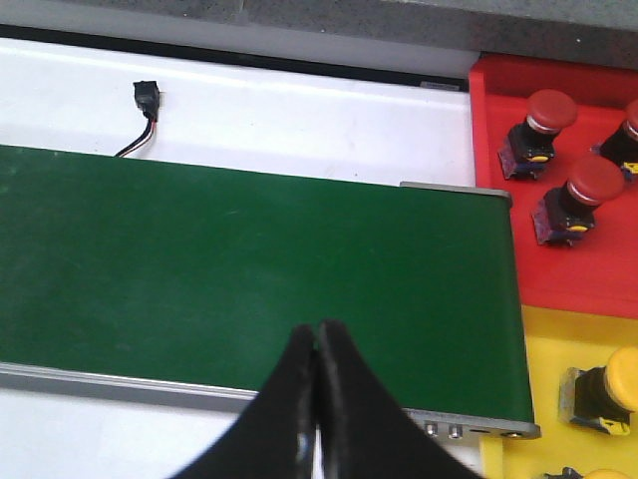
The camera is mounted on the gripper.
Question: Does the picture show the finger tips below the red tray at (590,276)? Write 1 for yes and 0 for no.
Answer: 1.

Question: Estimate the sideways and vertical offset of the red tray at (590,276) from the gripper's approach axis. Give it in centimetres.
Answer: The in-plane displacement from the gripper axis to the red tray at (590,276) amounts to 20.9 cm right and 10.0 cm down.

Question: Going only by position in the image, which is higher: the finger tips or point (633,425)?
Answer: In the image, the finger tips appear higher than point (633,425).

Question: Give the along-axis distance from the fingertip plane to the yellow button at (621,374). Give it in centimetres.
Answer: The along-axis distance from the fingertips to the yellow button at (621,374) works out to 13.4 cm.

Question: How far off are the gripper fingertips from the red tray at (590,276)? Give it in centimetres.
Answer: From the end effector fingertips to the red tray at (590,276) it is 34.2 cm.

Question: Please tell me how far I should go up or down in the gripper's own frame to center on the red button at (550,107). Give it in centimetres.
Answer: The up/down offset of the red button at (550,107) from the tool axis, in the tool frame, is 2.5 cm up.

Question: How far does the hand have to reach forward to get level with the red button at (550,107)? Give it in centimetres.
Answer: To be level with the red button at (550,107), the gripper must still advance 28.4 cm.

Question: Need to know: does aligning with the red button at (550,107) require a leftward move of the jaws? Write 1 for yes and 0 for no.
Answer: 0

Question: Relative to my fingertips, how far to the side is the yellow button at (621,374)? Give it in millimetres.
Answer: I need to move sideways to line up with the yellow button at (621,374), and the move is 167 mm right.

